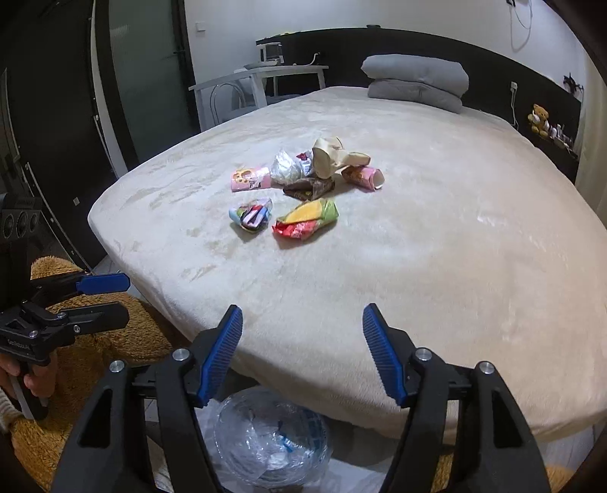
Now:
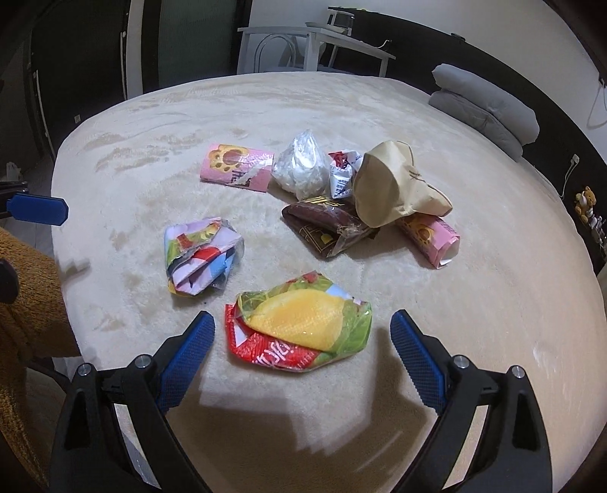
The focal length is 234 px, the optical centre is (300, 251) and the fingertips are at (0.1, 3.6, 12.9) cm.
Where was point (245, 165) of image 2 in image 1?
[255, 176]
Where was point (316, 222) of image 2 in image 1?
[301, 187]
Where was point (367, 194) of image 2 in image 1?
[319, 166]
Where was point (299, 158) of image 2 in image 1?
[282, 164]
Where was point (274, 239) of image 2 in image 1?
[284, 202]
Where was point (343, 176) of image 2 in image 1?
[307, 163]
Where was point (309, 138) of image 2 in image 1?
[283, 152]
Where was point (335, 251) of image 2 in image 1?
[314, 196]
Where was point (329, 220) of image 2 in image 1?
[306, 182]
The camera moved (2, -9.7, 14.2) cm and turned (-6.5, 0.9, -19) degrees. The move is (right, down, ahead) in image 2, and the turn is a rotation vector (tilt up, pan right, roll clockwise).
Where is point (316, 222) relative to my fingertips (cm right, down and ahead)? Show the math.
In image 1: (301, 187)
Lens distortion: small
Corrected for the turn = (301, 187) rotated by (6.5, -0.9, 19) degrees = (323, 161)
Parallax in y = 161 − 222 = -61 px
Pixels from centre = 161 − 251 = -90 px
Depth = (focal length × move down − pixels from centre × move ahead) ÷ parallax = (234 × (-9.7) − (-90) × 14.2) ÷ (-61) = (-2269.8 − (-1278)) ÷ (-61) = -991.8 ÷ (-61) = 16.3 cm
Right of the camera = (x − centre x) × depth ÷ focal length = (316 − 300) × 16.3 ÷ 234 = 1.1 cm
Down from the camera = (y − centre y) × depth ÷ focal length = (222 − 251) × 16.3 ÷ 234 = -2.0 cm
Offset = (right, down, depth) − fingertips = (1.1, -2.0, 16.3) − (0.1, 3.6, 12.9) = (1.0, -5.6, 3.4) cm
Between the fingers? no
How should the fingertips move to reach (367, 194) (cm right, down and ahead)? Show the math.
In image 1: (319, 166)
Lens distortion: too large to triangulate
Depth ≈ 14.2 cm
Right of the camera ≈ 4.3 cm
Down from the camera ≈ -3.7 cm
Offset = (right, down, depth) − fingertips = (4.3, -3.7, 14.2) − (0.1, 3.6, 12.9) = (4.2, -7.3, 1.3) cm
Between the fingers? no
